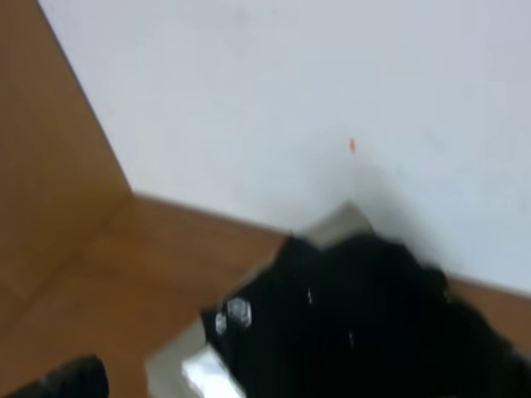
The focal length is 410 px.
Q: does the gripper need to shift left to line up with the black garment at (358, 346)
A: No.
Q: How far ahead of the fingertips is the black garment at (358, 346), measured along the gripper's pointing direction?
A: 0.169m along the approach axis.
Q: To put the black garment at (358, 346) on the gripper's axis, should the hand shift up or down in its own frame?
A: Shift down.
